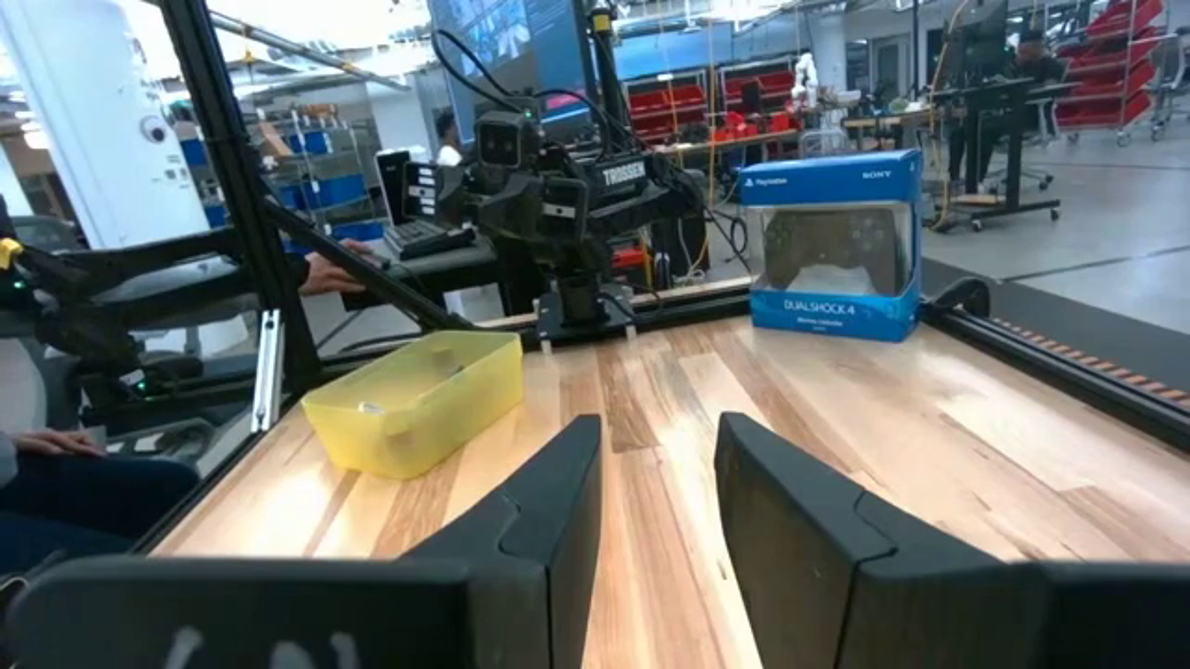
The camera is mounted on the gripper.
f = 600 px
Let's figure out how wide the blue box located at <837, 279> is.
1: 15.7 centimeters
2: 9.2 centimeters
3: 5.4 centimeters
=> 1
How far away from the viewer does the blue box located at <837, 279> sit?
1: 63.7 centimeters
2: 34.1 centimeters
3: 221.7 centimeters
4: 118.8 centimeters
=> 1
